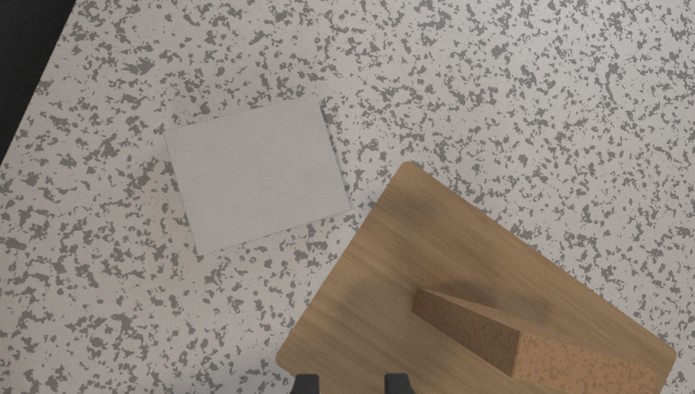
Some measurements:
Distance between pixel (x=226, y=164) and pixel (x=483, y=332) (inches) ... 9.2 inches
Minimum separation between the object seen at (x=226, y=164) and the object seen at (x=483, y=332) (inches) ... 3.9 inches
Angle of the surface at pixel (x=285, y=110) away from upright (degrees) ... 90 deg
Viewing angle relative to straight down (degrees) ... 10 deg
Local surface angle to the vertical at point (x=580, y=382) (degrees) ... 90 deg
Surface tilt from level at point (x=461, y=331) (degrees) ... 90 deg
